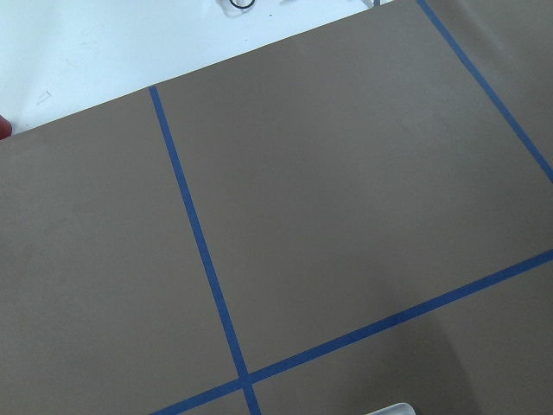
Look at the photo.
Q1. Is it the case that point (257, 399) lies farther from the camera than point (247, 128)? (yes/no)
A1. No.

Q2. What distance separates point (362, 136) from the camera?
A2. 50 cm.

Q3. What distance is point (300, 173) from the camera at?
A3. 49 cm.

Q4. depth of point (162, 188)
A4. 50 cm.

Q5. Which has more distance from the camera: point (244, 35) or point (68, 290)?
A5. Point (244, 35).

